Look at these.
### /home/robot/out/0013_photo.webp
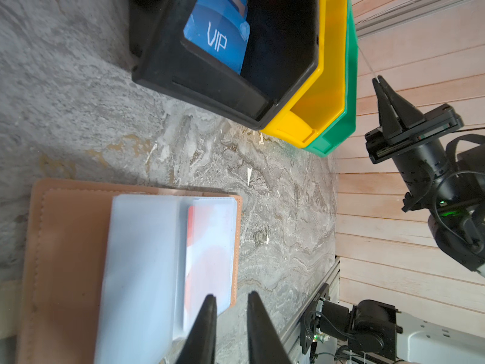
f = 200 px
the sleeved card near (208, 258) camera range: 0.163 m
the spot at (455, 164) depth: 0.300 m
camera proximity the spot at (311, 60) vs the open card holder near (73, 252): the open card holder near (73, 252)
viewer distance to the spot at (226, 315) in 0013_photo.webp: 0.203 m
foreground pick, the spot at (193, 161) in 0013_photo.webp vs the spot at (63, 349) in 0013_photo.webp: the spot at (63, 349) in 0013_photo.webp
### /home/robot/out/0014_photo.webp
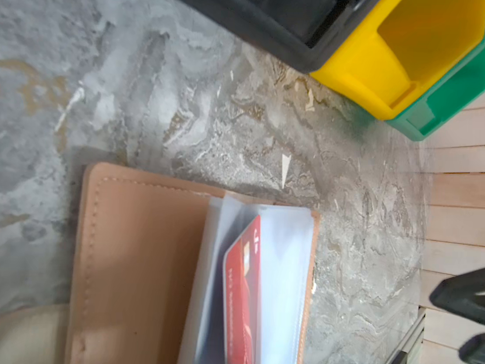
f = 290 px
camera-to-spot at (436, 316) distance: 0.643 m
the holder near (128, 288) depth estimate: 0.096 m
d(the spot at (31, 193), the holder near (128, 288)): 0.041 m
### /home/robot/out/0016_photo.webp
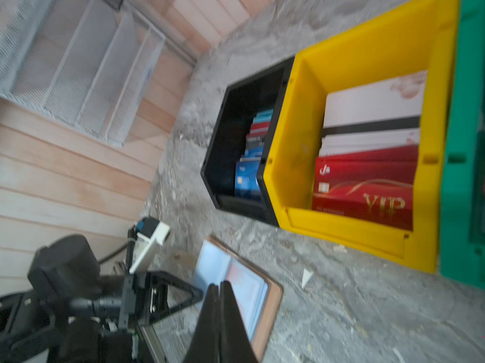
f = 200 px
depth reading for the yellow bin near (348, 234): 0.184 m
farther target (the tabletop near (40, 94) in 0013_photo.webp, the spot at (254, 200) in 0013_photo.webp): the spot at (254, 200) in 0013_photo.webp
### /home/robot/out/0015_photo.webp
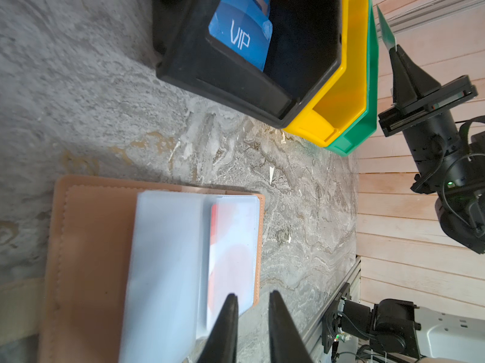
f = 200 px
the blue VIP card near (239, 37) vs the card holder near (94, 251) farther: the blue VIP card
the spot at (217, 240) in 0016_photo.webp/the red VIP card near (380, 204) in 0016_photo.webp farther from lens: the spot at (217, 240) in 0016_photo.webp
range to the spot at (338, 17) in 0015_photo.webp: 0.151 m
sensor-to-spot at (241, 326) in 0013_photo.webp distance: 0.224 m
